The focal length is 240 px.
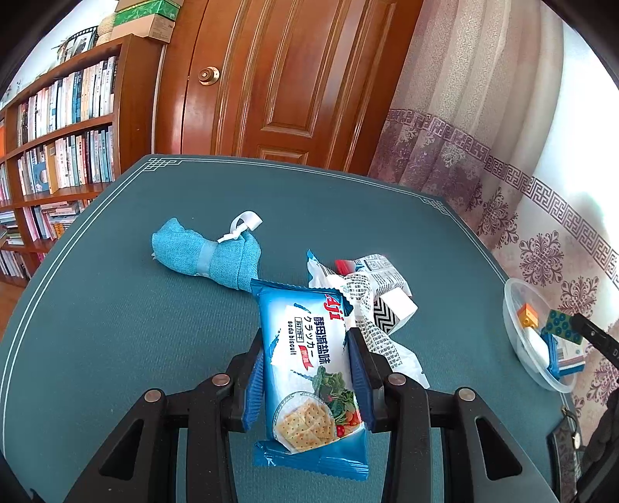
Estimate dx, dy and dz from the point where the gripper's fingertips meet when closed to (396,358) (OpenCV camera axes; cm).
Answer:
(5.8, 2.4, 1.5)

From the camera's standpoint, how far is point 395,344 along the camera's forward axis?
0.497 feet

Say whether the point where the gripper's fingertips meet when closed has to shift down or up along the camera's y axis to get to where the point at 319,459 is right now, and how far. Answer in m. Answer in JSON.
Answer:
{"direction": "down", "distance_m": 0.047}

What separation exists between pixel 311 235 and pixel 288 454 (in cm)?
25.0

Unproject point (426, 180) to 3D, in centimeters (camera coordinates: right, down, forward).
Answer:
(30.4, -24.2, 54.5)

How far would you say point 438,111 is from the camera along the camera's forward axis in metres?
0.41

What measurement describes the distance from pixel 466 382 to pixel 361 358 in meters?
0.18

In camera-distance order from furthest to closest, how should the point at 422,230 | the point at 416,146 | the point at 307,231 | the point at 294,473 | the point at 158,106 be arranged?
the point at 158,106 → the point at 416,146 → the point at 422,230 → the point at 307,231 → the point at 294,473

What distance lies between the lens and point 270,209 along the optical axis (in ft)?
1.06

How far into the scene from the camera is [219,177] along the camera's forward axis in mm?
365

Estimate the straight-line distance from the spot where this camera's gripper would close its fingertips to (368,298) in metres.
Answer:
0.07

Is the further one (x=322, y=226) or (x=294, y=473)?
(x=322, y=226)

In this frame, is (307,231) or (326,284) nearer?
(326,284)

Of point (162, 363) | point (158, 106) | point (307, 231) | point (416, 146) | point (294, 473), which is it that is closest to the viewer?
point (294, 473)

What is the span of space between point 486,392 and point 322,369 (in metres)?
0.21

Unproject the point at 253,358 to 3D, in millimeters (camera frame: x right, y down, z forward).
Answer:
(-23, 35, 88)

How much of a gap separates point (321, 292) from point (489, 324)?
0.28 m

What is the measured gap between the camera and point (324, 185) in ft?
1.40

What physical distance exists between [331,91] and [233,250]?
0.77 m

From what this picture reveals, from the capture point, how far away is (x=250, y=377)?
7.8 cm

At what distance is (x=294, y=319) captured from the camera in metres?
0.11

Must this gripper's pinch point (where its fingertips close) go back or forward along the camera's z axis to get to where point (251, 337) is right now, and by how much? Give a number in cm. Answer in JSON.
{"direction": "forward", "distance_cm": 4.9}

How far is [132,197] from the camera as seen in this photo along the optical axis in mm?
279

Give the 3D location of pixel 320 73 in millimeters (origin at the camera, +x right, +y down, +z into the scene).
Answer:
(32, -670, 599)

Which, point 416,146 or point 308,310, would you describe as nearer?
point 308,310

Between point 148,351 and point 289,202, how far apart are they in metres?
0.28

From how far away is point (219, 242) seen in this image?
0.20 m
